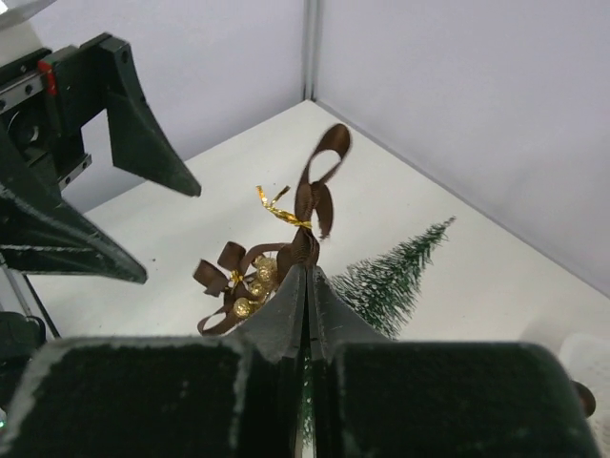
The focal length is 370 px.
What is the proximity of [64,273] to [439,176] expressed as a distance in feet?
2.37

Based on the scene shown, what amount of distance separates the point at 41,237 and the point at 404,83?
698 mm

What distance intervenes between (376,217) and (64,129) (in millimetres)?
560

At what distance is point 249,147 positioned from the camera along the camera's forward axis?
2.747ft

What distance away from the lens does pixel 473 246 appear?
688mm

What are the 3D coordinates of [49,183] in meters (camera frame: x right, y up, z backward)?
(-0.175, 0.032, -0.248)

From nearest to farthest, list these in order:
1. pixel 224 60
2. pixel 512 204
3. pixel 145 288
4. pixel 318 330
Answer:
1. pixel 318 330
2. pixel 145 288
3. pixel 512 204
4. pixel 224 60

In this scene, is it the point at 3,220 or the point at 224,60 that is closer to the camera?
the point at 3,220

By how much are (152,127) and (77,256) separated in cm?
11.1

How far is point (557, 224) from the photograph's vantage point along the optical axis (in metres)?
0.65

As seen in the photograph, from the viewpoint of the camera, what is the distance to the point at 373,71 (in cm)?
78.6

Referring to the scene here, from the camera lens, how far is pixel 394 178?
0.79 m

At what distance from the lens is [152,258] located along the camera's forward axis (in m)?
0.65

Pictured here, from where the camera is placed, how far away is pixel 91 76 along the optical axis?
25.4 cm

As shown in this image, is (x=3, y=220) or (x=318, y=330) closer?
(x=318, y=330)

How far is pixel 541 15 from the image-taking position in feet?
1.69

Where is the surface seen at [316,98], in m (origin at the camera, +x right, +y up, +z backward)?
(0.019, 0.346, -0.972)
